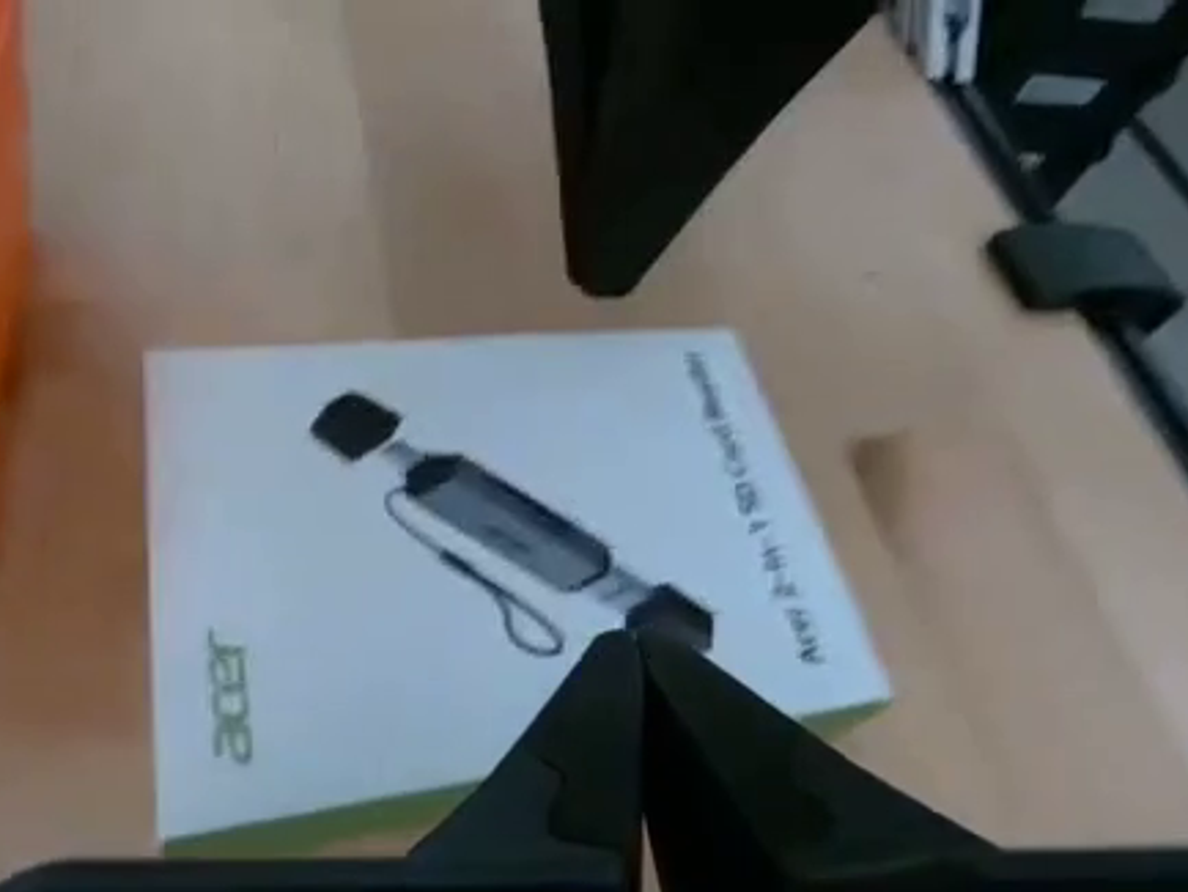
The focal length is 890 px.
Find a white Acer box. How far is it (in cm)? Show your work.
Location: (443, 506)
Opposite edges: (151, 605), (841, 575)
Size in pixels = √((841 − 151)² + (605 − 575)²) = 691 px
Physical size ≈ 11.5 cm
Depth = focal length × physical size / size in pixels = 890 × 11.5 / 691 = 14.8 cm
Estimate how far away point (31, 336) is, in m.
0.169
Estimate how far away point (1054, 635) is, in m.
0.181
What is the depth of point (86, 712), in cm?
13.6
